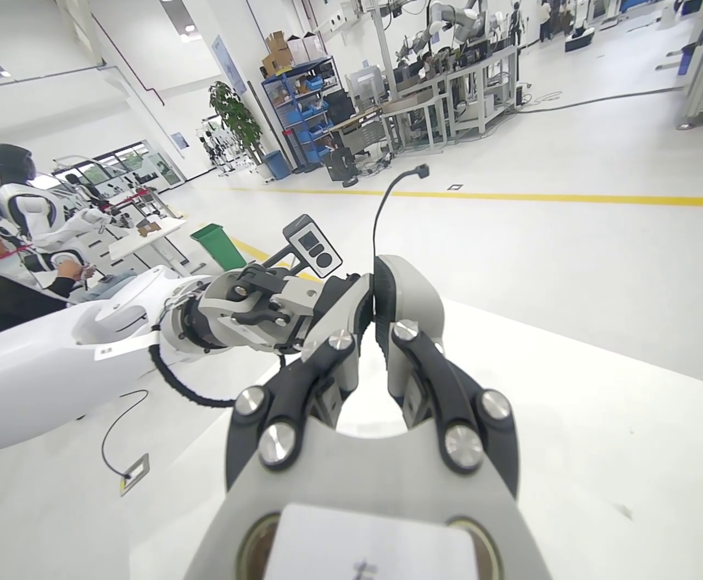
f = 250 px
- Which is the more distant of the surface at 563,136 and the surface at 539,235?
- As for the surface at 563,136 and the surface at 539,235, the farther away is the surface at 563,136.
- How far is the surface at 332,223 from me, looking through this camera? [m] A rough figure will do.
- The surface at 332,223 has a depth from the camera of 2.7 meters.
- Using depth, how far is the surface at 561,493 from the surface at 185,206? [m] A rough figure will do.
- The distance separating the surface at 561,493 and the surface at 185,206 is roughly 6.8 meters.
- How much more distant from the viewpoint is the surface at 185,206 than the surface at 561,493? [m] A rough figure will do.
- How much farther the surface at 185,206 is than the surface at 561,493 from the camera: 5.0 meters.
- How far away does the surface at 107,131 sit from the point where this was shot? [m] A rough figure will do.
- The depth of the surface at 107,131 is 4.9 meters.
